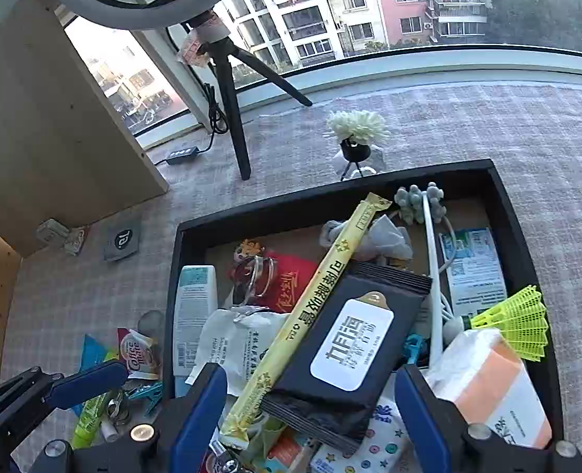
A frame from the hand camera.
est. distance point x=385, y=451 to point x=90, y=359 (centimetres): 41
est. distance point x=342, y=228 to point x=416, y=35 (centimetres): 36
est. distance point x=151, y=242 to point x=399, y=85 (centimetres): 42
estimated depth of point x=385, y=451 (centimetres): 17
